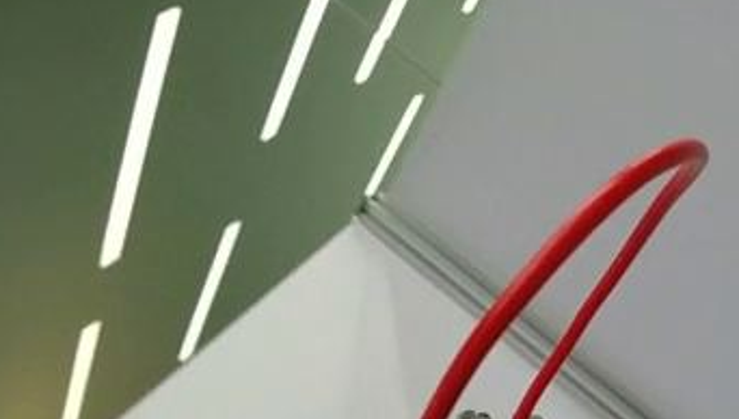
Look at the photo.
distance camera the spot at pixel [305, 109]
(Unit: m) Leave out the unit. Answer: 3.90
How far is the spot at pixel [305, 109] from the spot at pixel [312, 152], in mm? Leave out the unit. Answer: 241
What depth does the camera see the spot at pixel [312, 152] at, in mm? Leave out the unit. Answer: 4077
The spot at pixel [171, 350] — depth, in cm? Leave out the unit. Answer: 397
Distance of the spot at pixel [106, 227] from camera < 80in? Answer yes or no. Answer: no
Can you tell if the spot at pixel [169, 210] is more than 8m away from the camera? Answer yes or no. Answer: no
